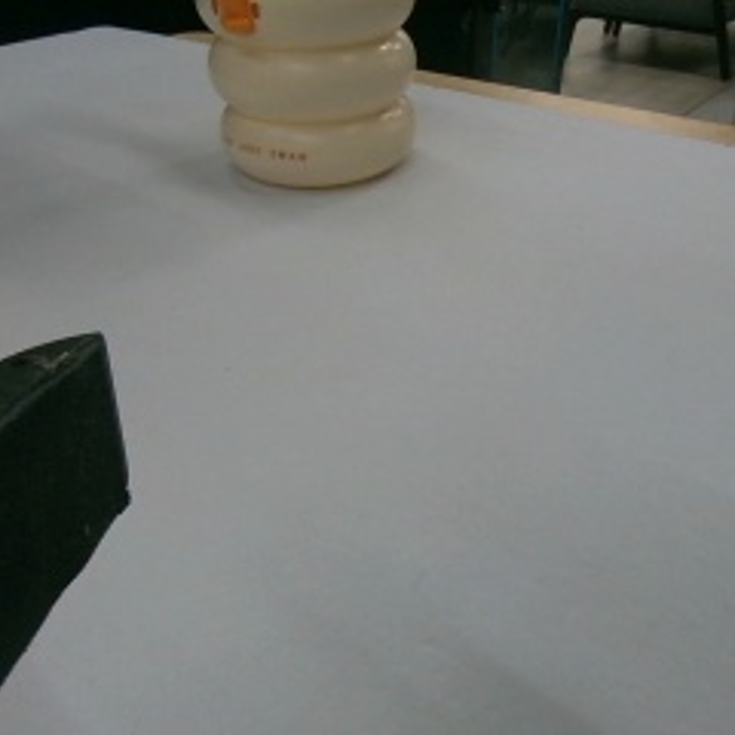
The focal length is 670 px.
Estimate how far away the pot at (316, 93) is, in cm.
31.9
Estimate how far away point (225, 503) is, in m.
0.177
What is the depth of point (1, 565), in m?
0.066
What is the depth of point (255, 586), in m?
0.157
